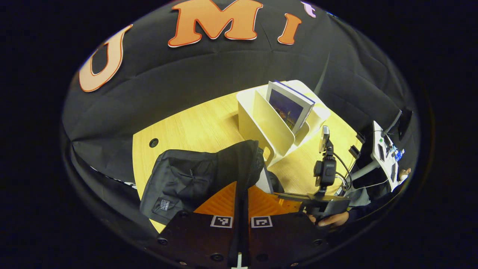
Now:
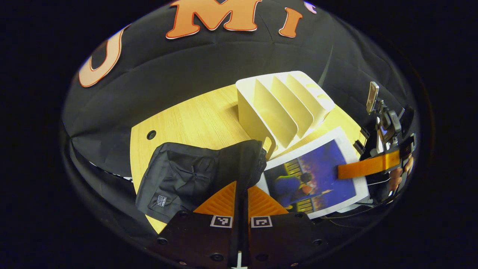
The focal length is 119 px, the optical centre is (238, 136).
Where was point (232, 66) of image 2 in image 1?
[232, 76]
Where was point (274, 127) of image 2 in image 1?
[272, 136]
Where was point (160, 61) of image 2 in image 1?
[162, 70]
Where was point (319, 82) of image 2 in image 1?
[316, 88]
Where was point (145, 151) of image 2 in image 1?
[148, 158]
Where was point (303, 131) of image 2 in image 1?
[300, 140]
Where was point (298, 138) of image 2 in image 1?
[295, 146]
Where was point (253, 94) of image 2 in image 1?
[252, 105]
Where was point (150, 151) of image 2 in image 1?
[153, 158]
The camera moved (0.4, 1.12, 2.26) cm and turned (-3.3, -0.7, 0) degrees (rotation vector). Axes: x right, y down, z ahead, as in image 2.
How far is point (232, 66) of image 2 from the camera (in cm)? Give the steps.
Match in image 1: (232, 76)
Lens distortion: too large to triangulate
Depth by eye ≈ 48.6 cm
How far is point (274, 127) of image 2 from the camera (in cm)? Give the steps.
Match in image 1: (272, 136)
Lens distortion: small
Corrected for the turn = (272, 136) rotated by (3.3, 0.7, 0) degrees = (274, 129)
Shift in y = 129 − 127 = 2 px, too small to triangulate
Depth by eye ≈ 42.6 cm
